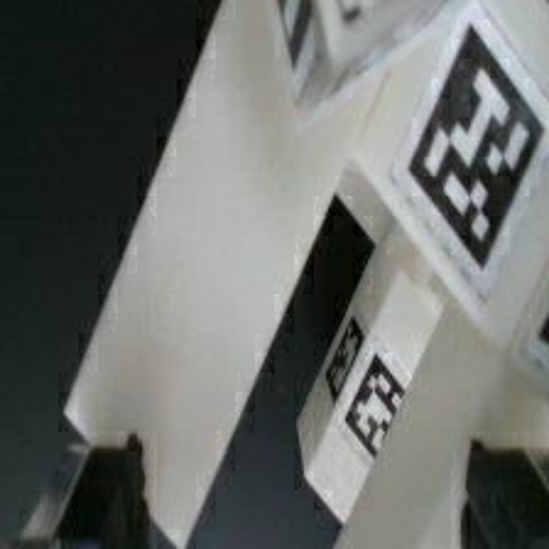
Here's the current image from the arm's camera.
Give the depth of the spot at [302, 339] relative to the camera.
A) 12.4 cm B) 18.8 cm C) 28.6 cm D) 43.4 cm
B
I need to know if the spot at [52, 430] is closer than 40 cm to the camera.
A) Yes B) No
A
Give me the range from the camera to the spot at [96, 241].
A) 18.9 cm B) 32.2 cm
A
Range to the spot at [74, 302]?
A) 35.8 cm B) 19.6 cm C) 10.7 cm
B
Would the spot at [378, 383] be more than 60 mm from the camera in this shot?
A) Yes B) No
A
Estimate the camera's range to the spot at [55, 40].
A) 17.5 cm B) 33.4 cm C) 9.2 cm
A
